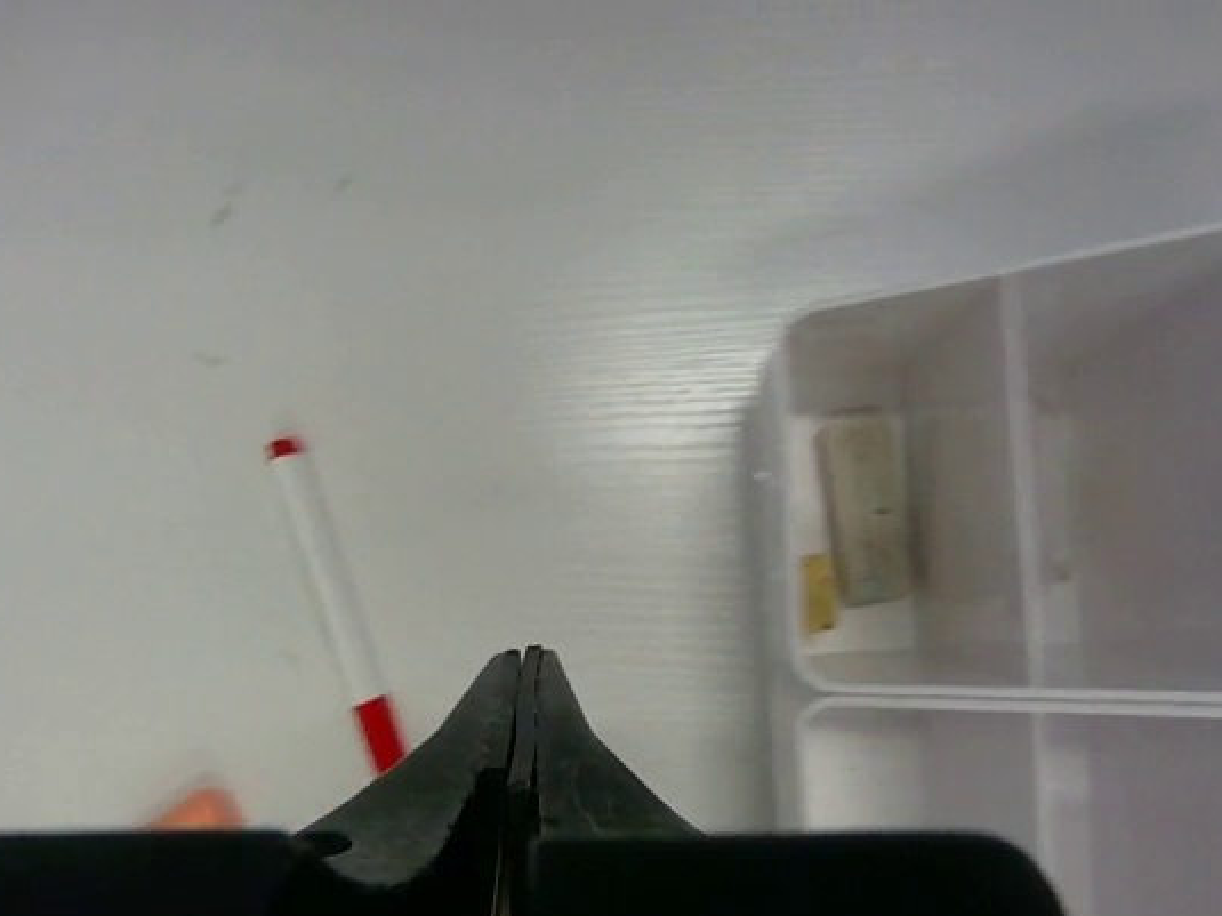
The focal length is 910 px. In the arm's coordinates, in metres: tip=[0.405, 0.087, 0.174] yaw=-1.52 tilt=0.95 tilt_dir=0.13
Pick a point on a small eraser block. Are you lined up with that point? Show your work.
Small eraser block: at (866, 503)
Going straight down, the gripper lands at: (595, 647)
Offset right in the picture ≈ 0.084 m
Offset up in the picture ≈ 0.044 m
Picture right, in the arm's axes = (cos(yaw), sin(yaw)) = (cos(-1.52), sin(-1.52)) = (0.051, -0.999)
Picture up, in the arm's axes = (-sin(yaw), cos(yaw)) = (0.999, 0.051)
Move = offset right · picture right + offset up · picture up = 0.084 · (0.051, -0.999) + 0.044 · (0.999, 0.051) = (0.048, -0.082) m
Target = tip + move = (0.405, 0.087) + (0.048, -0.082) = (0.453, 0.005) m
Distance to move = √(0.048² + (-0.082)²) = 0.095 m
Lined up (within 0.02 m)? 0.095 ≥ 0.02, so no
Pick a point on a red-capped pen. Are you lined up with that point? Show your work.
Red-capped pen: at (332, 604)
Going straight down, the gripper lands at: (595, 647)
Offset right in the picture ≈ -0.088 m
Offset up in the picture ≈ 0.015 m
Picture right, in the arm's axes = (cos(yaw), sin(yaw)) = (cos(-1.52), sin(-1.52)) = (0.051, -0.999)
Picture up, in the arm's axes = (-sin(yaw), cos(yaw)) = (0.999, 0.051)
Move = offset right · picture right + offset up · picture up = -0.088 · (0.051, -0.999) + 0.015 · (0.999, 0.051) = (0.010, 0.089) m
Target = tip + move = (0.405, 0.087) + (0.010, 0.089) = (0.415, 0.176) m
Distance to move = √(0.010² + 0.089²) = 0.090 m
Lined up (within 0.02 m)? 0.090 ≥ 0.02, so no
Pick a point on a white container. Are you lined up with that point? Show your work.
White container: at (1013, 686)
Going straight down, the gripper lands at: (595, 647)
Offset right in the picture ≈ 0.099 m
Offset up in the picture ≈ -0.007 m
Picture right, in the arm's axes = (cos(yaw), sin(yaw)) = (cos(-1.52), sin(-1.52)) = (0.051, -0.999)
Picture up, in the arm's axes = (-sin(yaw), cos(yaw)) = (0.999, 0.051)
Move = offset right · picture right + offset up · picture up = 0.099 · (0.051, -0.999) + (-0.007) · (0.999, 0.051) = (-0.002, -0.099) m
Target = tip + move = (0.405, 0.087) + (-0.002, -0.099) = (0.403, -0.012) m
Distance to move = √((-0.002)² + (-0.099)²) = 0.099 m
Lined up (within 0.02 m)? 0.099 ≥ 0.02, so no
